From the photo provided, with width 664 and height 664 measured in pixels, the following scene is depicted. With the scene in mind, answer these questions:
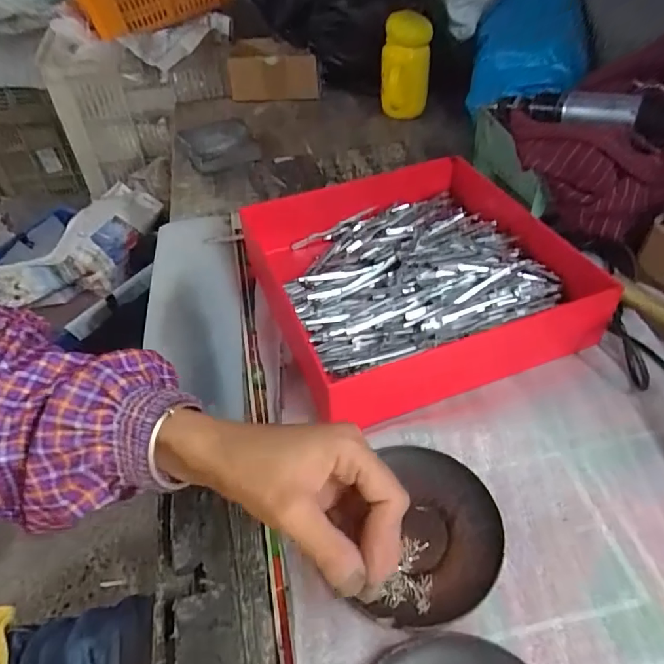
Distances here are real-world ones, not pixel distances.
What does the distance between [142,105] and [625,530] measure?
139.0 centimetres

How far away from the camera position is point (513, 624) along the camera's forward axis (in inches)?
11.98

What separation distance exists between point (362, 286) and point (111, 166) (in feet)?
3.477

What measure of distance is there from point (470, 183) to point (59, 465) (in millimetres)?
493

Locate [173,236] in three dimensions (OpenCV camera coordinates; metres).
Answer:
(-0.189, -0.114, 0.604)

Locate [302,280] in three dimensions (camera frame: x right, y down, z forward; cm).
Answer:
(-3.0, -5.2, 51.3)

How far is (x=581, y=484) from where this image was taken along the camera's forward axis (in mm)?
361

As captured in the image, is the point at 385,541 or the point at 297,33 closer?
the point at 385,541

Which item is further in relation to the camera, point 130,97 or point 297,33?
point 130,97

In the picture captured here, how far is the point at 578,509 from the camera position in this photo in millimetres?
347

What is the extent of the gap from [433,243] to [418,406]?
0.596 feet

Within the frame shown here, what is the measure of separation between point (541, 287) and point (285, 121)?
2.045ft

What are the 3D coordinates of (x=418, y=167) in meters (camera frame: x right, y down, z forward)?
(0.095, -0.182, 0.561)

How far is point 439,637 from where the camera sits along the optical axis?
0.285m

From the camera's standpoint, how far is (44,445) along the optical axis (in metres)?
0.288

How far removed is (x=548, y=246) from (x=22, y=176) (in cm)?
181.4

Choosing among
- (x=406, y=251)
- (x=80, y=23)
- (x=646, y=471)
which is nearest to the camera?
(x=646, y=471)

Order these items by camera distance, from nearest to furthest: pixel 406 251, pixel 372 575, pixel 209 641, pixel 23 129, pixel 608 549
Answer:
pixel 372 575 < pixel 209 641 < pixel 608 549 < pixel 406 251 < pixel 23 129

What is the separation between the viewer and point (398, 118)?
2.786 feet

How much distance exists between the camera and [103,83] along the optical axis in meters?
1.122

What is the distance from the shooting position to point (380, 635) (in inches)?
11.56

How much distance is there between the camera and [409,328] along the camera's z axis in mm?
461

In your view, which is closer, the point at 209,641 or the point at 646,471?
the point at 209,641
